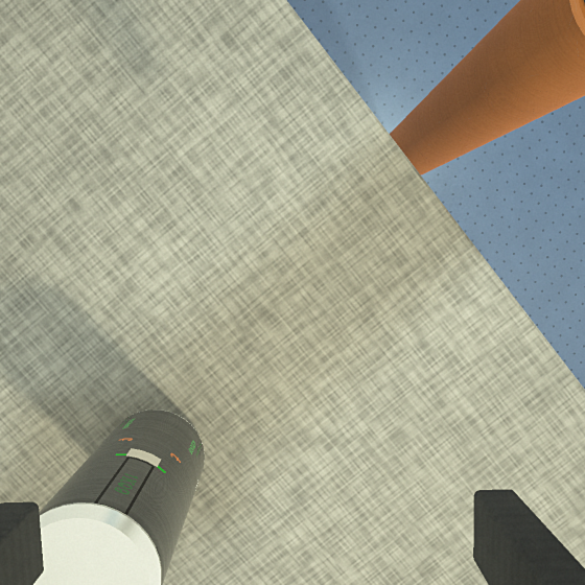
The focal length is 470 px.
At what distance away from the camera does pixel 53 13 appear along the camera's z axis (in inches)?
11.41

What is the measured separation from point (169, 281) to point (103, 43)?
15.3 cm

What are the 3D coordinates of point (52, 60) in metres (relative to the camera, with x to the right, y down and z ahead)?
(-0.149, -0.145, 0.293)

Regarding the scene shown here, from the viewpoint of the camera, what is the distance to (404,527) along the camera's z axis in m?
0.330

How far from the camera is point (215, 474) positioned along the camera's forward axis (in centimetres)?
32.4

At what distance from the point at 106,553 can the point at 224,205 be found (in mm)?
200

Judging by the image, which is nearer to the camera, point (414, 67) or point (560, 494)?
point (560, 494)

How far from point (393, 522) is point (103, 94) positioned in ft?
1.132

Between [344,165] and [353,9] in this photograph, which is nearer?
[344,165]

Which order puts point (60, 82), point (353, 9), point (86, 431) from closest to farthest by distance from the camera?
1. point (60, 82)
2. point (86, 431)
3. point (353, 9)

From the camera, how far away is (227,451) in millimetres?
322

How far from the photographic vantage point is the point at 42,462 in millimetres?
320

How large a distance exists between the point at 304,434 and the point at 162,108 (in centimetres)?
23.3

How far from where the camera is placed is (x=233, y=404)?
0.319 metres

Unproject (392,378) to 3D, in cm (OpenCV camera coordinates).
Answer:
(6.8, 5.8, 31.9)

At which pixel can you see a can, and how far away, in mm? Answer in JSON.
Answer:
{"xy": [123, 505], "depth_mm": 207}

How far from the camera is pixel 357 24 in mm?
993

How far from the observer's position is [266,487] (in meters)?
0.325
